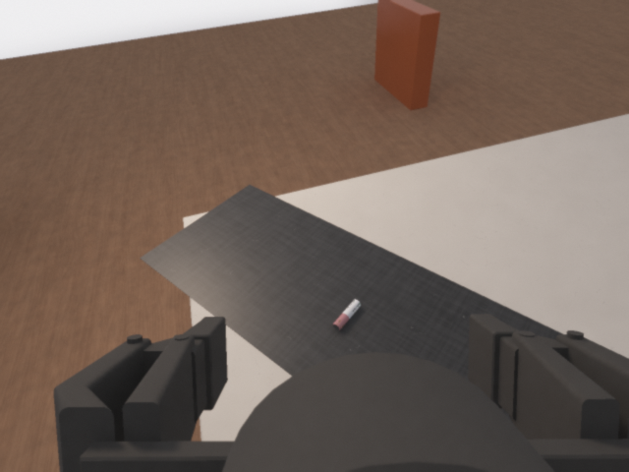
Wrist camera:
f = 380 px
Input: What depth would a depth sensor at the camera report for the battery at <346, 315>?
1) 0.45 m 2) 0.66 m 3) 0.32 m 4) 0.94 m
Output: 1
Input: What's the z-distance of the spot at <384, 116> from the camera?
1) 2.40 m 2) 4.50 m
Output: 1
Input: From this vantage point, how far off is the spot at <314, 88>?
1) 0.97 m 2) 1.64 m 3) 2.78 m
Output: 3
Input: Can you tell me which is farther away, the spot at <286, 99> or the spot at <111, 263>?
1) the spot at <286, 99> 2) the spot at <111, 263>
Output: 1
Input: What depth does the camera see the spot at <296, 212> at?
1) 0.62 m 2) 0.26 m 3) 0.40 m
Output: 1
Input: What's the z-distance of the spot at <243, 139> from the camera?
1) 2.30 m 2) 0.82 m 3) 0.49 m 4) 1.37 m
Output: 1
Input: Where along the depth axis is the spot at <124, 186>, counting from the camera?
1) 1.35 m 2) 4.48 m 3) 2.01 m 4) 3.00 m
Output: 3
